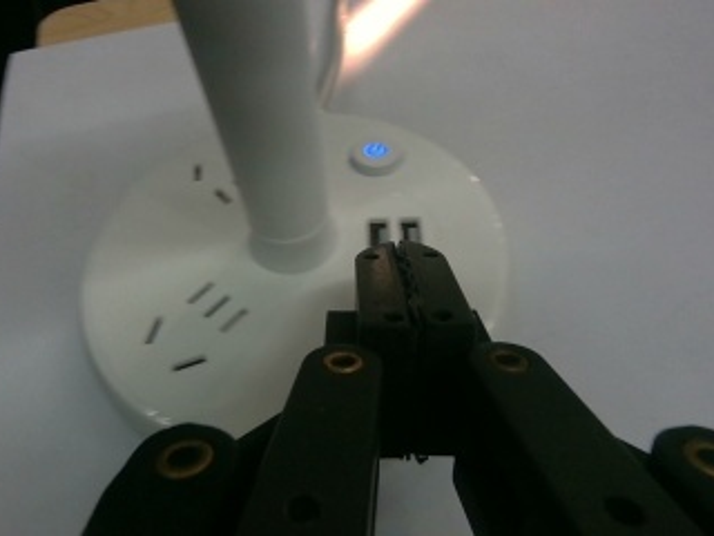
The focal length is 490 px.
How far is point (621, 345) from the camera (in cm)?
14.3
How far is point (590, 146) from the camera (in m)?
0.195
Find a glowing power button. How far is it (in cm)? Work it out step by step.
Location: (375, 155)
Endpoints: (351, 158), (402, 158)
Size in the image = 402 − 351 = 51 px
Real size ≈ 1.6 cm
Depth = focal length × real size ÷ size in the image = 490 × 1.6 ÷ 51 = 15.4 cm
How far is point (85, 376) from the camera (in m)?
0.147
